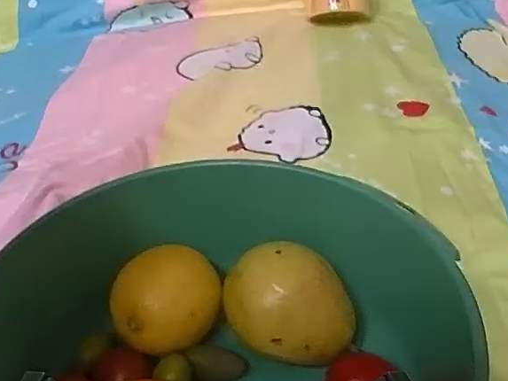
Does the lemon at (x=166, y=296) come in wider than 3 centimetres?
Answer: Yes.
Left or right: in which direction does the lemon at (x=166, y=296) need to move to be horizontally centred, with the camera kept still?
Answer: Right.
